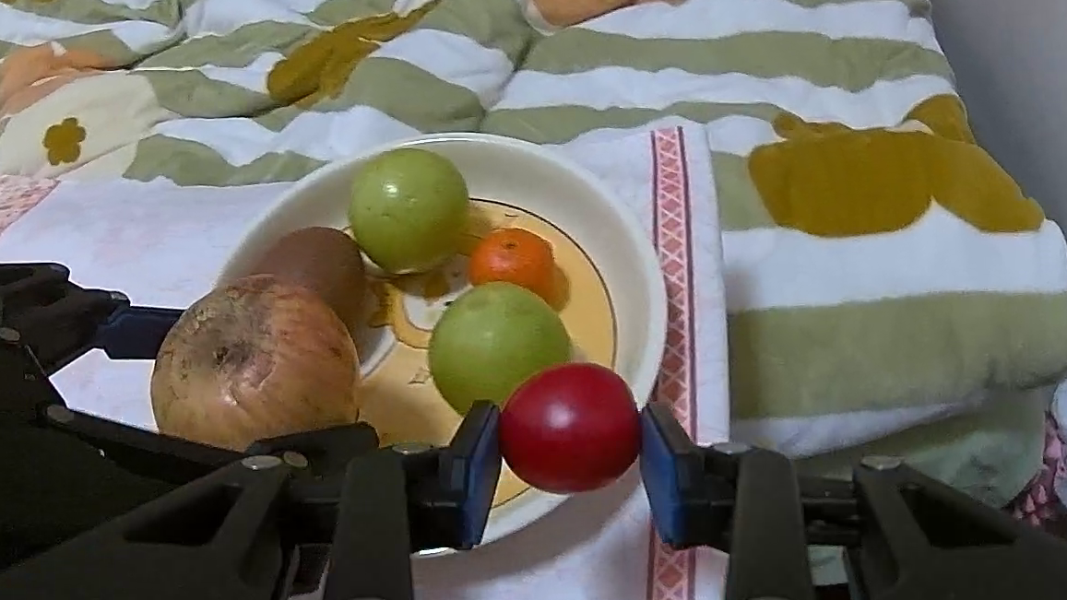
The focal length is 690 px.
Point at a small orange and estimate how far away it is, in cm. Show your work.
Location: (508, 256)
Edge pixels: (474, 250), (557, 271)
Span in pixels = √((557 − 474)² + (271 − 250)²) = 86 px
Real span ≈ 3.6 cm
Depth = focal length × real span / span in pixels = 690 × 3.6 / 86 = 28.9 cm
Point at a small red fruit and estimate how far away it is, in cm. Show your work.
Location: (569, 427)
Edge pixels: (563, 365), (575, 492)
Span in pixels = √((575 − 563)² + (492 − 365)²) = 128 px
Real span ≈ 2.7 cm
Depth = focal length × real span / span in pixels = 690 × 2.7 / 128 = 14.6 cm
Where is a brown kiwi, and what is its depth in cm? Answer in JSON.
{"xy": [324, 260], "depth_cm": 27.4}
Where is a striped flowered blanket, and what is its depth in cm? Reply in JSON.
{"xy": [360, 6], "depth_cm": 82.4}
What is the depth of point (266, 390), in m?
0.18
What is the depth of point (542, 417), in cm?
13.6
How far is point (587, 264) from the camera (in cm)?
30.4
